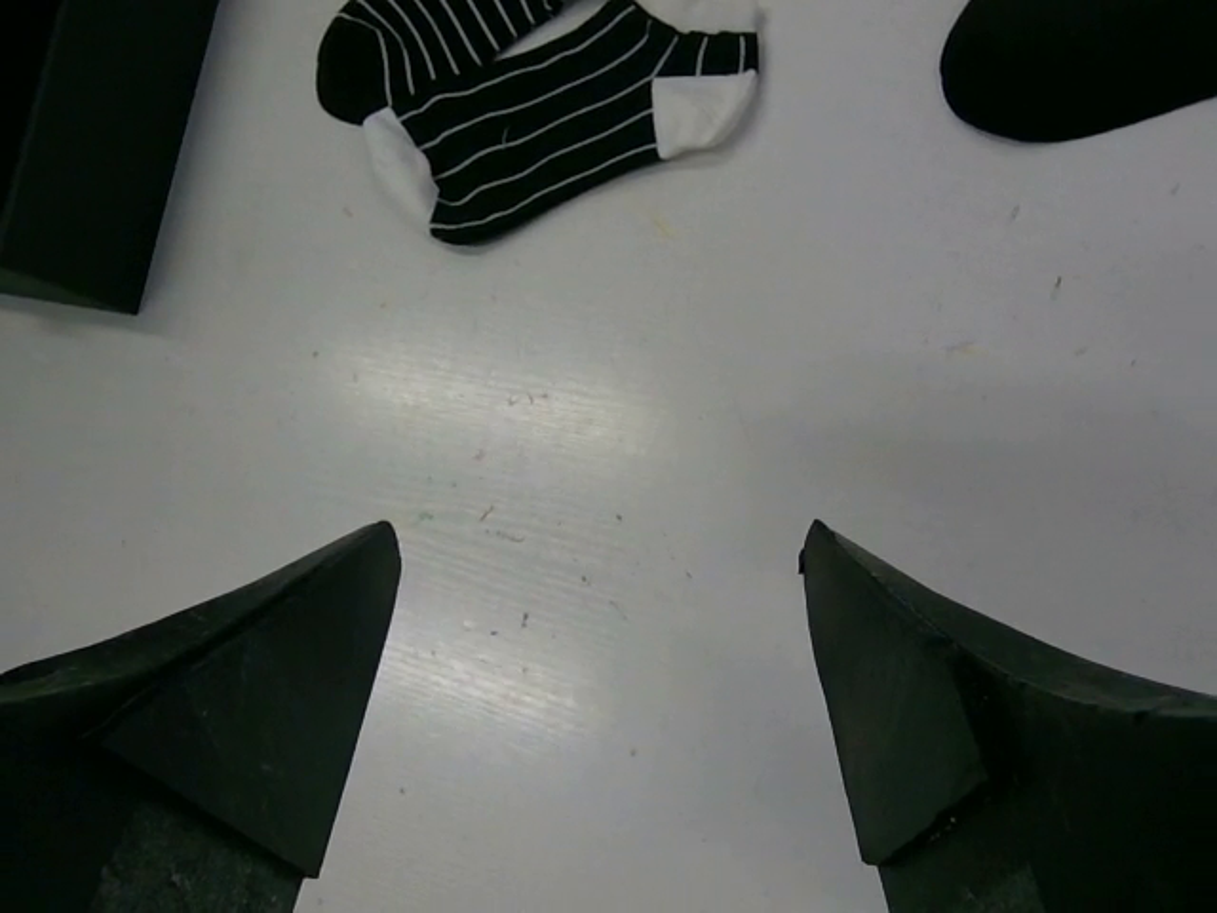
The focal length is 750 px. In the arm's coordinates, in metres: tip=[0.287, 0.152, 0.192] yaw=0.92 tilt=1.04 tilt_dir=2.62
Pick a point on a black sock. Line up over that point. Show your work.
Black sock: at (1084, 67)
Spot straight below the gripper: (705, 555)
Error right in the image ≈ 0.165 m
Error up in the image ≈ 0.206 m
Image right, in the arm's axes = (cos(yaw), sin(yaw)) = (cos(0.92), sin(0.92)) = (0.606, 0.796)
Image up, in the arm's axes = (-sin(yaw), cos(yaw)) = (-0.796, 0.606)
Move = error right × image right + error up × image up = 0.165 × (0.606, 0.796) + 0.206 × (-0.796, 0.606) = (-0.064, 0.256) m
New position = tip + move = (0.287, 0.152) + (-0.064, 0.256) = (0.223, 0.408) m
Distance to move = √((-0.064)² + 0.256²) = 0.264 m
Lined up before the move (within 0.02 m)? 0.264 ≥ 0.02, so no
